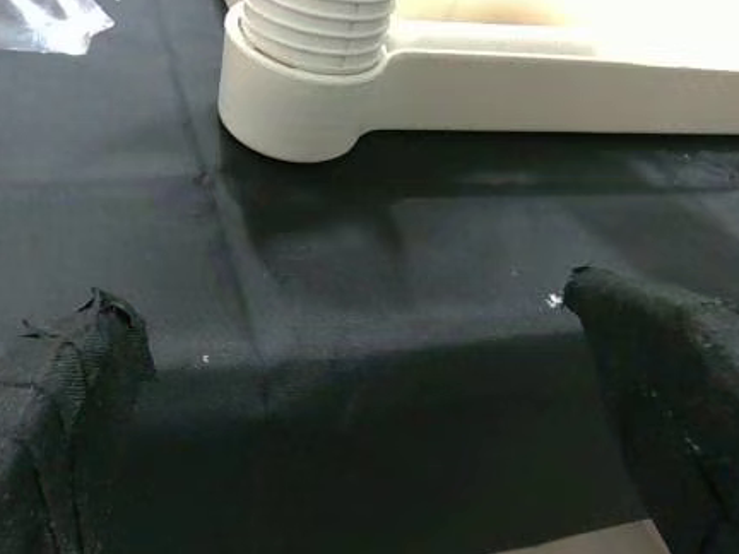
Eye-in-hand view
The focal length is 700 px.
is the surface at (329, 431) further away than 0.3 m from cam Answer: nope
